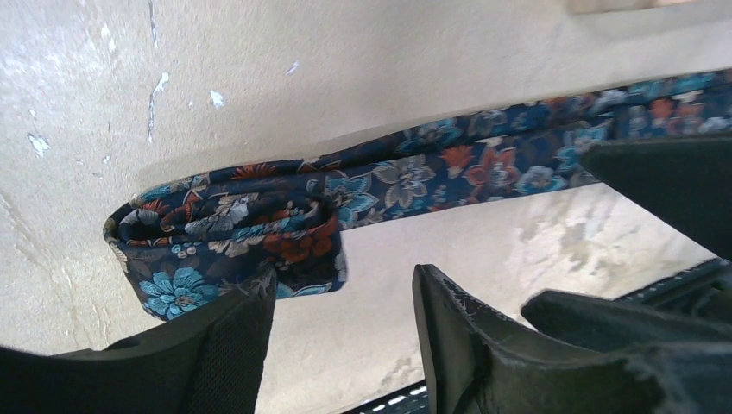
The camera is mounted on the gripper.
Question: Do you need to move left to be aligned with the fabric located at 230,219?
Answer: Yes

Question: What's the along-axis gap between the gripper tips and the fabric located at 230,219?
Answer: Approx. 20 mm

